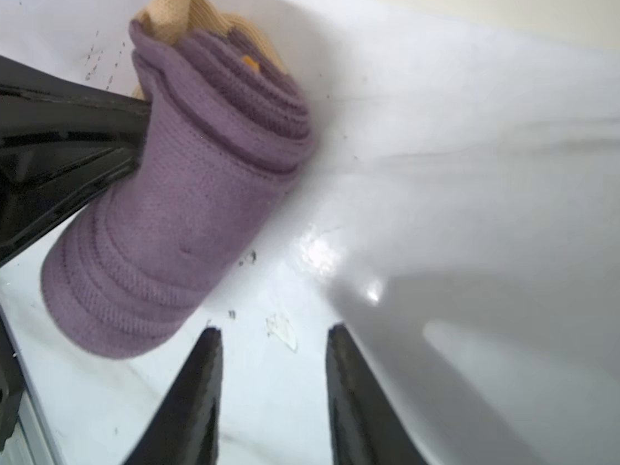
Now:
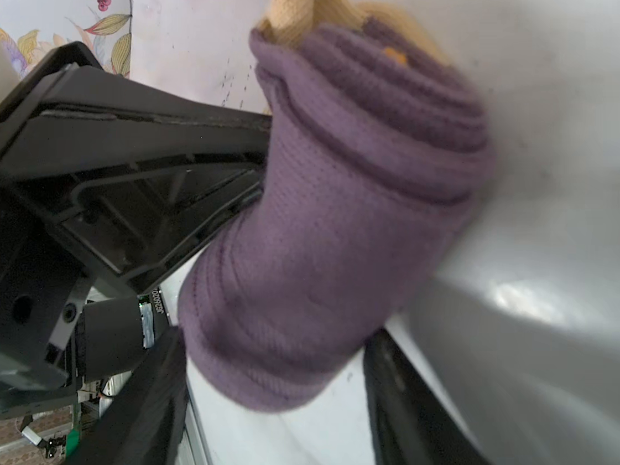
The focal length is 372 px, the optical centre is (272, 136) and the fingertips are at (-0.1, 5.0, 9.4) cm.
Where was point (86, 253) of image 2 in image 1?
out of view
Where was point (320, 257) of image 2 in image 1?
[192, 216]
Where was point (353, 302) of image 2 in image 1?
[215, 248]
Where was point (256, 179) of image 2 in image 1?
[126, 156]
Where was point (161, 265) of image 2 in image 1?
[10, 244]
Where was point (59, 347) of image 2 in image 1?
out of view
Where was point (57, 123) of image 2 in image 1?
out of view
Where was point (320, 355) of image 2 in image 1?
[185, 294]
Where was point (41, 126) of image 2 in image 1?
out of view
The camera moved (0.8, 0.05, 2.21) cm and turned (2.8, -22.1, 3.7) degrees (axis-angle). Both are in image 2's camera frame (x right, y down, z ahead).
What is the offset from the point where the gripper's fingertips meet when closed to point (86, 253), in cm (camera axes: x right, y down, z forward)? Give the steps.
Same point in image 1: out of view, so can't triangulate
Estimated depth ~ 11.5 cm
Right of the camera ~ -5.8 cm
Down from the camera ~ 3.4 cm
Offset = (right, down, depth) - fingertips = (-5.8, 3.4, 11.5) - (-0.1, 5.0, 9.4) = (-5.7, -1.6, 2.1) cm
Between the fingers? no
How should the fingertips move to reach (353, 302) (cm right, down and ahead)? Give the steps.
Same point in image 1: (215, 248)
Lens distortion: small
Without the rotation = (215, 248) rotated by (-2.8, 22.1, -3.7) degrees = (369, 270)
Shift in y = 270 - 302 = -32 px
Pixels from centre = 270 - 136 = 134 px
Depth = (focal length * move down - pixels from centre * move ahead) / shift = (372 * 0.05 - 134 * 2.21) / (-32) = (18.6 - 296.14) / (-32) = -277.54 / (-32) = 8.7 cm
Right of the camera ~ 1.9 cm
Down from the camera ~ 3.6 cm
Offset = (right, down, depth) - fingertips = (1.9, 3.6, 8.7) - (-0.1, 5.0, 9.4) = (2.0, -1.4, -0.7) cm
Between the fingers? maybe
